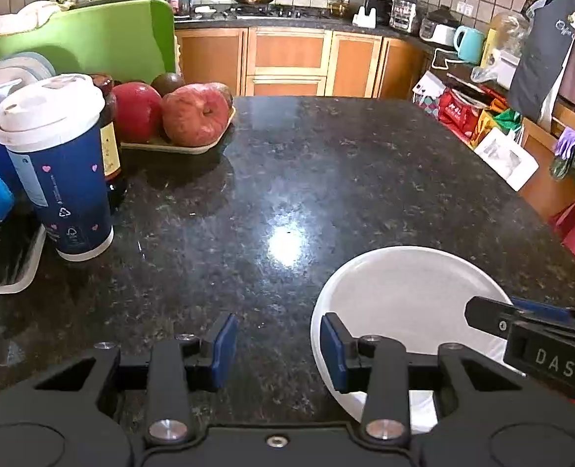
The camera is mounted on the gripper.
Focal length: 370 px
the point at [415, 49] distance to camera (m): 2.5
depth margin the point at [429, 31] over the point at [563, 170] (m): 0.9
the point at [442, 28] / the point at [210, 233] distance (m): 2.4
